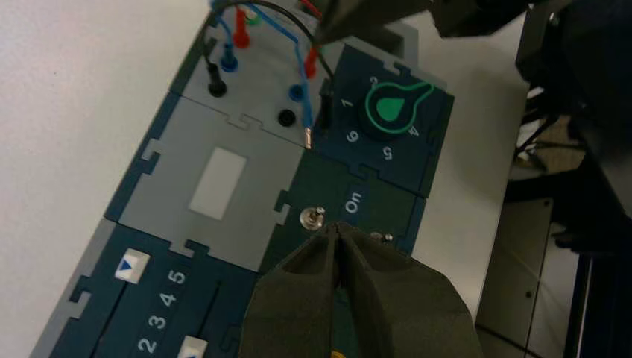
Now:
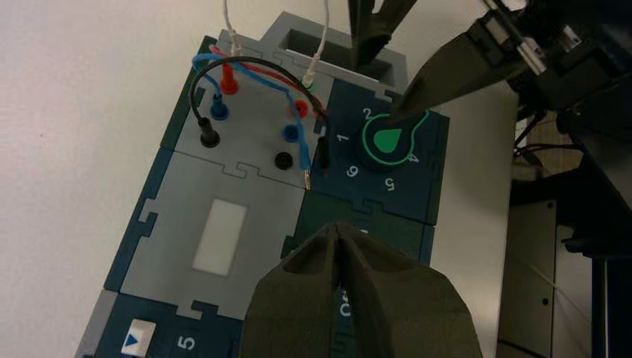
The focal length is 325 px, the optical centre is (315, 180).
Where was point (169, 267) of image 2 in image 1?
[167, 205]
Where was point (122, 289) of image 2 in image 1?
[120, 220]
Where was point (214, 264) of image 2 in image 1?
[209, 208]
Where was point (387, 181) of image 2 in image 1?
[385, 150]
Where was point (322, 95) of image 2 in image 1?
[331, 59]
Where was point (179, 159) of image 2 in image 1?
[186, 105]
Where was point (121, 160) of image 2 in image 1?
[130, 106]
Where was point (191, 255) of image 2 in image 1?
[188, 197]
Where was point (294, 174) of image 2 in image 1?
[295, 132]
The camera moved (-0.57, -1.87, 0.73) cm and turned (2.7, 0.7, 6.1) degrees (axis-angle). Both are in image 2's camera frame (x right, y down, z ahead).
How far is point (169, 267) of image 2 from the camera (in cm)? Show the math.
Match in image 1: (167, 205)
Lens distortion: small
Without the rotation = (167, 205) rotated by (-2.7, -0.7, -6.1) degrees = (166, 237)
Parallax in y = 237 - 267 = -30 px
Pixels from centre = 237 - 180 = 57 px
Depth = (focal length * move down - pixels from centre * move ahead) / parallax = (325 * (-1.87) - 57 * 0.73) / (-30) = (-607.75 - 41.61) / (-30) = -649.36 / (-30) = 21.6 cm
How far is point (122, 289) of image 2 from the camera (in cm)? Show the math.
Match in image 1: (120, 220)
Lens distortion: small
Without the rotation = (120, 220) rotated by (-2.7, -0.7, -6.1) degrees = (119, 257)
Parallax in y = 257 - 289 = -32 px
Pixels from centre = 257 - 180 = 77 px
Depth = (focal length * move down - pixels from centre * move ahead) / parallax = (325 * (-1.87) - 77 * 0.73) / (-32) = (-607.75 - 56.21) / (-32) = -663.96 / (-32) = 20.7 cm
